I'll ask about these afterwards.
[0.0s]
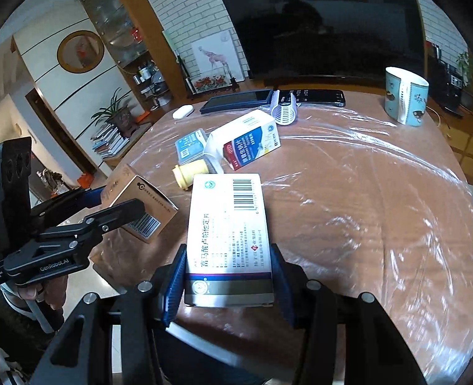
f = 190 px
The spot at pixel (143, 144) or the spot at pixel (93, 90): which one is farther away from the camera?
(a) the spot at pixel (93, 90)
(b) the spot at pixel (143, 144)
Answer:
a
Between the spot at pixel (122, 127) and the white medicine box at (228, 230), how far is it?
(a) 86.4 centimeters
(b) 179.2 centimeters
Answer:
b
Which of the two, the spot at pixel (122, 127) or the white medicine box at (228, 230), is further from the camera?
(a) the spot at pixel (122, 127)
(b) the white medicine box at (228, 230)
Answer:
a
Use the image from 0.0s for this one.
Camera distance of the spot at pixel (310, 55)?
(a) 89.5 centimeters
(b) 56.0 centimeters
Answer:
a
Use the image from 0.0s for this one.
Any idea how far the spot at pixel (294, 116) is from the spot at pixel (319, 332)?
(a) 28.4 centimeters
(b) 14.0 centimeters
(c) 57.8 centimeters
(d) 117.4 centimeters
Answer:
a
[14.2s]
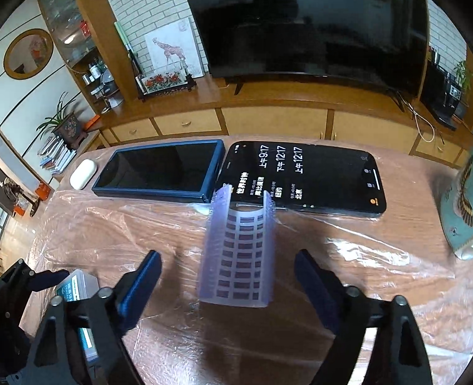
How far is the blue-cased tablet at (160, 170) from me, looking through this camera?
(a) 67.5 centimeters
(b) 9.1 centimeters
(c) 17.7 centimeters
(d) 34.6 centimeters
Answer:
c
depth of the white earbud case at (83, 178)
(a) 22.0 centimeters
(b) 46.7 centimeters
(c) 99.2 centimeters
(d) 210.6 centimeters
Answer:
a
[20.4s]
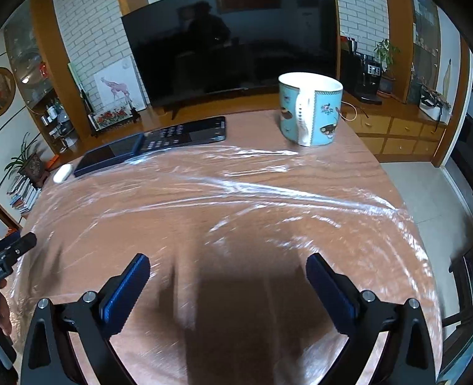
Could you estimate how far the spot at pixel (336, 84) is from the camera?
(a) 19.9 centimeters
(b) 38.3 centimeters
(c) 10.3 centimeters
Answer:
a
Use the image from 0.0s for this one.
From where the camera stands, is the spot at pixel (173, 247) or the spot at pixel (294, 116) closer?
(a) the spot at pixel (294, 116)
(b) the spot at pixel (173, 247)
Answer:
b
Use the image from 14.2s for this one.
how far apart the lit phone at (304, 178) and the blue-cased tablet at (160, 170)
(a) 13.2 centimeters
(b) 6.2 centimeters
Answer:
a
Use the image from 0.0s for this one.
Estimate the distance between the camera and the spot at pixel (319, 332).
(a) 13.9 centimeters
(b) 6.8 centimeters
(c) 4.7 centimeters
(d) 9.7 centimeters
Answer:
c
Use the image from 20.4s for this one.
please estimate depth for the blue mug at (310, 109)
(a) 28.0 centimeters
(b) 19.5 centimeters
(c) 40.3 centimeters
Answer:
b
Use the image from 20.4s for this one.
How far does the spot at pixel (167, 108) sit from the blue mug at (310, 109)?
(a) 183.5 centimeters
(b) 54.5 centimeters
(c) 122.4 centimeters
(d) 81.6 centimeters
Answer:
c
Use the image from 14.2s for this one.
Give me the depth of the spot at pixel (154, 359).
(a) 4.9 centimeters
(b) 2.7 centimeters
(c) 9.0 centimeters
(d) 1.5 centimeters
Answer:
c
